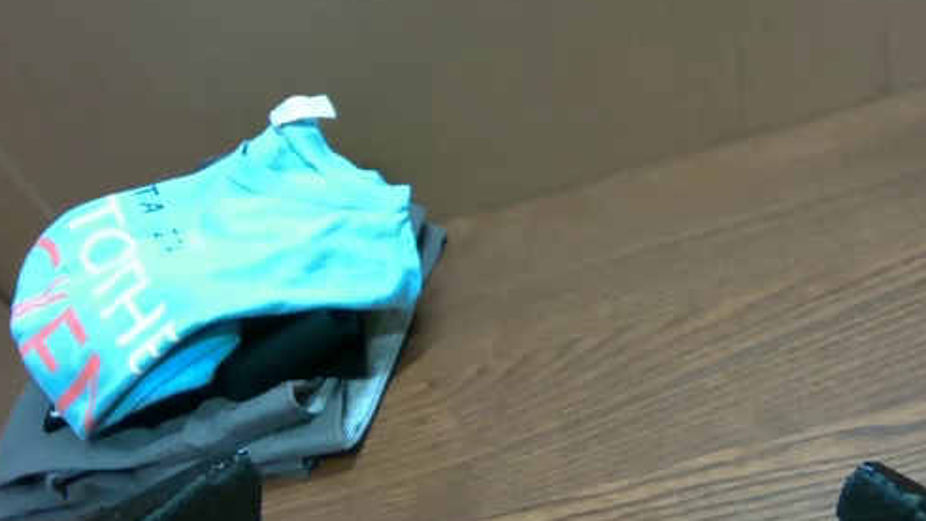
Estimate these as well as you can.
Which of the small white tag at (302, 106) or the cloth at (274, 235) is nearest the gripper's fingertips?
The cloth.
